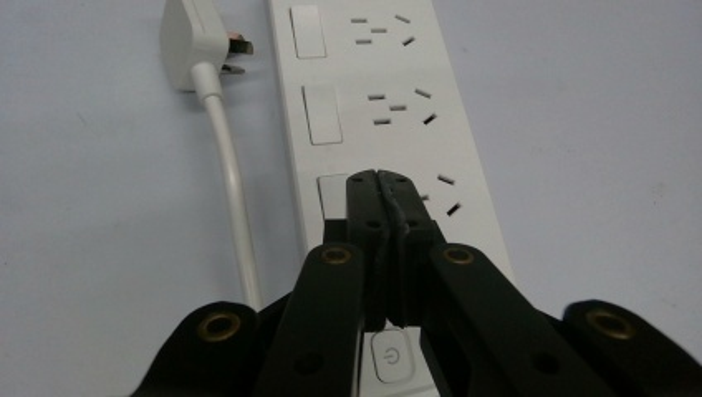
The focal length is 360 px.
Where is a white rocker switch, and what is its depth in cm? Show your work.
Pixel: (322, 114)
Edge pixels: (307, 116), (337, 112)
Size in the image = √((337 − 307)² + (116 − 112)²) = 30 px
Actual size ≈ 1.3 cm
Distance from the camera = focal length × actual size / size in the image = 360 × 1.3 / 30 = 15.6 cm
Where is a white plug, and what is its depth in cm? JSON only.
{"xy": [192, 43], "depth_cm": 14.8}
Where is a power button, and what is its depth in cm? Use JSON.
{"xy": [391, 356], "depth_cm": 13.2}
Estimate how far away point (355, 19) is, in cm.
17.9
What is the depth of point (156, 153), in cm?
16.7
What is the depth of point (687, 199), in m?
0.214
